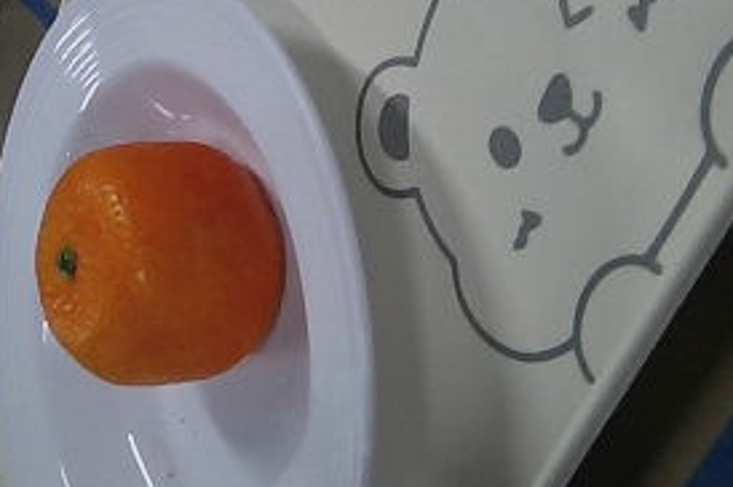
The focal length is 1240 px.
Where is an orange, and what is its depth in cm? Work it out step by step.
Position in the image: (159, 236)
Opposite edges: (36, 263), (284, 263)
Span in pixels = 284 − 36 = 248 px
True span ≈ 7.1 cm
Distance from the camera = focal length × true span ÷ span in pixels = 1240 × 7.1 ÷ 248 = 35.5 cm
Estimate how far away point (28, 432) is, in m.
0.46
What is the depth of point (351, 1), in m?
0.33
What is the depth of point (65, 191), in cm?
35.0
